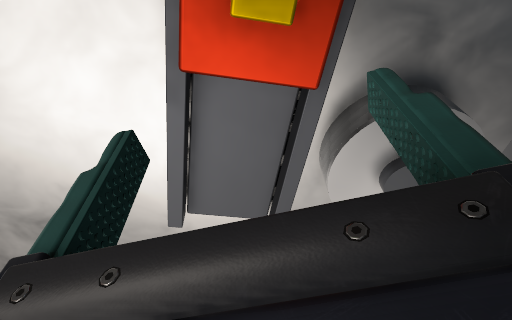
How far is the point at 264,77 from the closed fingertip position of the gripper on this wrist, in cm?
3.6

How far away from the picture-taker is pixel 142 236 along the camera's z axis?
0.998ft

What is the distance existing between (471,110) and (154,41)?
0.750ft

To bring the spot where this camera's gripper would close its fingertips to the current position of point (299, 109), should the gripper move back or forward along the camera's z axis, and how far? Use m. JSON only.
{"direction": "forward", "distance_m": 0.055}

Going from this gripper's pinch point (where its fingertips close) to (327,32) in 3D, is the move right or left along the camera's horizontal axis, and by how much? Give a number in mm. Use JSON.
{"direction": "right", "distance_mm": 40}

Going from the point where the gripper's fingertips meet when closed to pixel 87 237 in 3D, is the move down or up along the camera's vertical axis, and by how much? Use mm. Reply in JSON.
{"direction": "down", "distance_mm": 45}

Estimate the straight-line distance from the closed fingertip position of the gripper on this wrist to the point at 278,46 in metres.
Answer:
0.045

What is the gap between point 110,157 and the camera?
0.441ft

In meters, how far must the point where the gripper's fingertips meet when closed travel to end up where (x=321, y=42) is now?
0.058

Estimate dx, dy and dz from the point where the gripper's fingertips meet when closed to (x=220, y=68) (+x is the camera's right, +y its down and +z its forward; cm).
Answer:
(-1.6, -3.0, 2.0)

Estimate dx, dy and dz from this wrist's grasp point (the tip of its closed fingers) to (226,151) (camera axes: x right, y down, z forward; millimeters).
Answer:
(-19, 13, 82)

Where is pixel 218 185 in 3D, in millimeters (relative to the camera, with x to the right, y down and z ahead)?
(-30, 20, 253)

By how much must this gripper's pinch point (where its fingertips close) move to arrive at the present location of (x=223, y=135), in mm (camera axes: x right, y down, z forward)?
(-20, 2, 74)

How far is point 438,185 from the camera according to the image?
63mm

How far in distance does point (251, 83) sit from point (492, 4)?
15.3cm

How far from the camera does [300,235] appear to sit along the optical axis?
0.061 metres

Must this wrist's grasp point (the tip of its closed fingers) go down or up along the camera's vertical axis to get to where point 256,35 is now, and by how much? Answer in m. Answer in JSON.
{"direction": "up", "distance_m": 0.044}

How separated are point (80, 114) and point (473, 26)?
0.267 metres

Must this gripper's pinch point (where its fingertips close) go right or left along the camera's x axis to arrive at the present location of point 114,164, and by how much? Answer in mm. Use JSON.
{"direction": "left", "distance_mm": 55}

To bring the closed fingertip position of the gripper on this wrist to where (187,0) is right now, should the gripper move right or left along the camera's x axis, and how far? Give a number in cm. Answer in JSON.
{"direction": "left", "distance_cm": 3.0}
